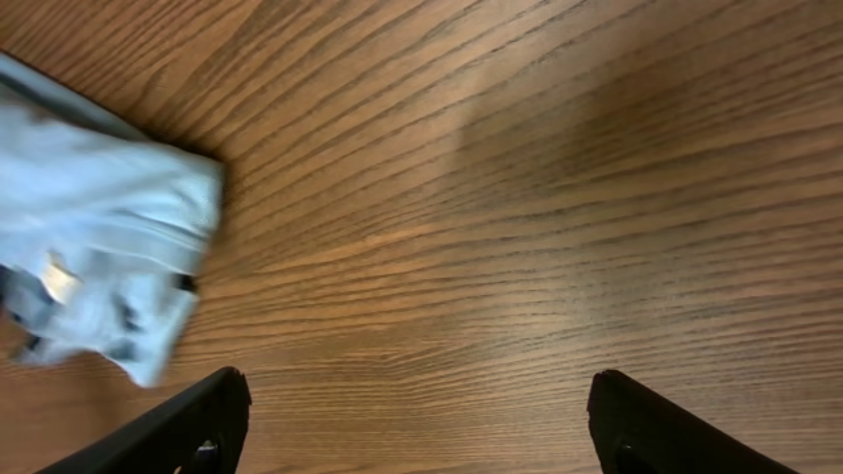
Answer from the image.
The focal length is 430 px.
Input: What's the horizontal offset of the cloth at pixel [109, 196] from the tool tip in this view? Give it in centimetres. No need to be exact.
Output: 17cm left
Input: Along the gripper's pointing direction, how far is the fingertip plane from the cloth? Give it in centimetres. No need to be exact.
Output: 15cm
